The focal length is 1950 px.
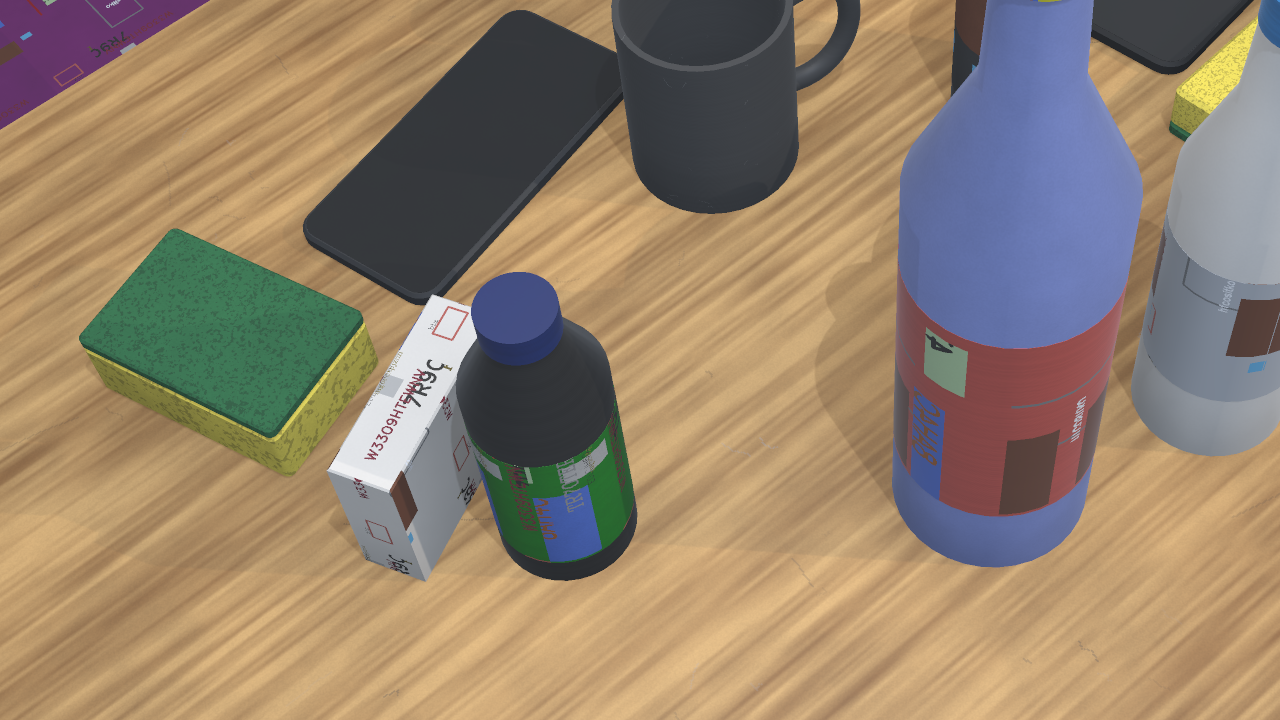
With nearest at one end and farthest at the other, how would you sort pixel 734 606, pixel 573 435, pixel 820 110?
pixel 573 435, pixel 734 606, pixel 820 110

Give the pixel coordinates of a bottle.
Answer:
[546,432]

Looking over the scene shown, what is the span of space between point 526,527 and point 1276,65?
0.313 m

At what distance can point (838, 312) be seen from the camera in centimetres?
82.6

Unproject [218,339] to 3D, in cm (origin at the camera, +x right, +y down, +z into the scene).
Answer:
(-17.3, -0.8, 80.2)

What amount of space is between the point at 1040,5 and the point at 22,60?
1.471 m

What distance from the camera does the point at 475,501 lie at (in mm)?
791

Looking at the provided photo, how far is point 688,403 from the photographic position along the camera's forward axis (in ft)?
2.649

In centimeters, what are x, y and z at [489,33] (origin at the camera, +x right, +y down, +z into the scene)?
(-7.1, -15.4, 92.4)

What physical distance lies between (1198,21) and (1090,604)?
29.8 cm

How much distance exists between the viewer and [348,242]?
2.825 ft

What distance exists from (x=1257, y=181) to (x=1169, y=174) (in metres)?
0.208

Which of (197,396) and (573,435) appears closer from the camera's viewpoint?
(573,435)

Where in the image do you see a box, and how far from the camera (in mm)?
(412, 449), 722 mm

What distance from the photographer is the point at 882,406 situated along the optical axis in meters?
0.798

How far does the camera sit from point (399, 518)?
0.729 metres

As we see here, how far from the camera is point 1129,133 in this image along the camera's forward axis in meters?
0.865

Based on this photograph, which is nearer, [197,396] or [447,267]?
[197,396]

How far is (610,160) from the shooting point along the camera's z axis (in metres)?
0.884
